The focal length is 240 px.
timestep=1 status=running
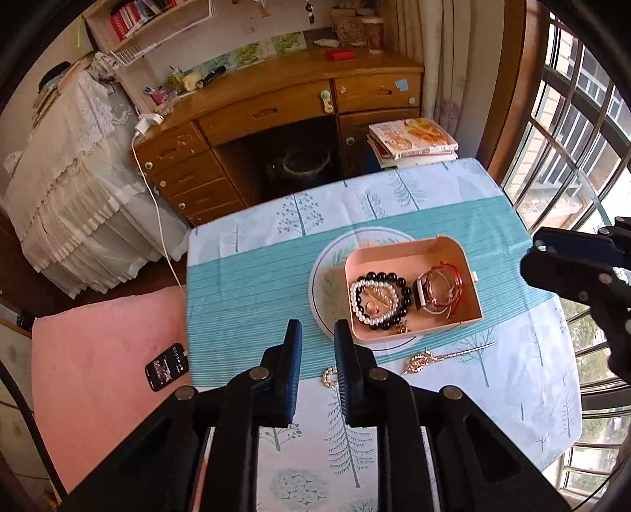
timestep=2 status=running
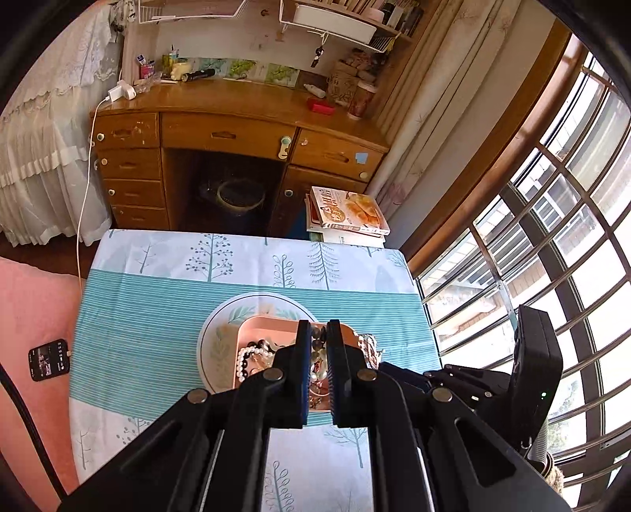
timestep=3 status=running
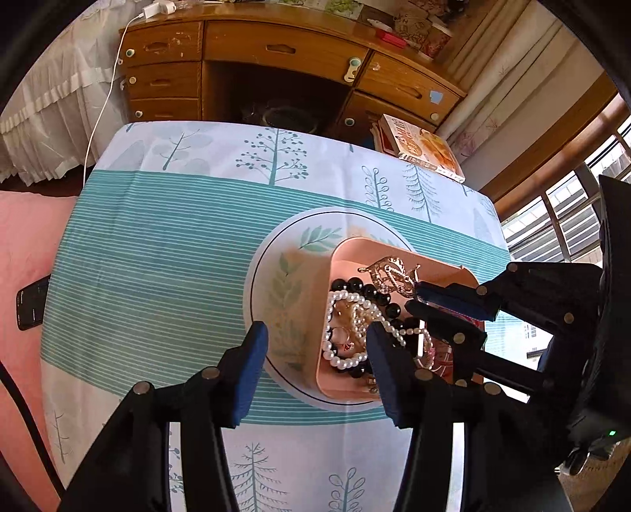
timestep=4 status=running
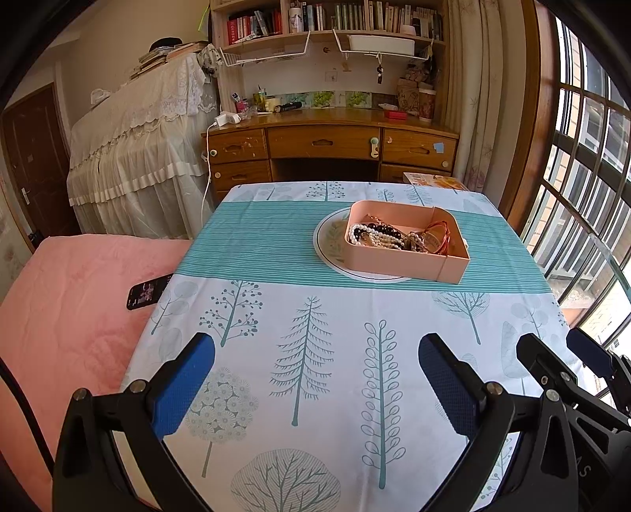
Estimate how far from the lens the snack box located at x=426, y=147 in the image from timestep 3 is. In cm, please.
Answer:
The camera is 55.2 centimeters from the snack box located at x=426, y=147 in the image from timestep 3.
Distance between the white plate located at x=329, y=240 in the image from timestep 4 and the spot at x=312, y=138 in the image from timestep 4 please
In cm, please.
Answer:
It's about 73.8 centimeters.
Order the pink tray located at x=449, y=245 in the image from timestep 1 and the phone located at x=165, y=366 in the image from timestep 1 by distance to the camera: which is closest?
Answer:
The nearer one is the pink tray.
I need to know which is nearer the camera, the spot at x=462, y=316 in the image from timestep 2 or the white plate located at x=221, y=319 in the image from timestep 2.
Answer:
The white plate located at x=221, y=319 in the image from timestep 2 is nearer the lens.
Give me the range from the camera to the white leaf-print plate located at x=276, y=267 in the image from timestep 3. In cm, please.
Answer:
The depth is 21.7 centimeters.
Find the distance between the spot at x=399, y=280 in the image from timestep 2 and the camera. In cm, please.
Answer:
The spot at x=399, y=280 in the image from timestep 2 sits about 51.1 centimeters away.
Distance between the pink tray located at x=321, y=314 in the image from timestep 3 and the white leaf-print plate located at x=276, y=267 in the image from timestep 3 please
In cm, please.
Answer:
It comes to 6.7 centimeters.
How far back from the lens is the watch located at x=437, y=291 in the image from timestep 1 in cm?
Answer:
32.2 centimeters.
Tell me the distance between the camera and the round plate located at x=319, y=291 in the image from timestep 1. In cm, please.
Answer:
37.0 centimeters, roughly.
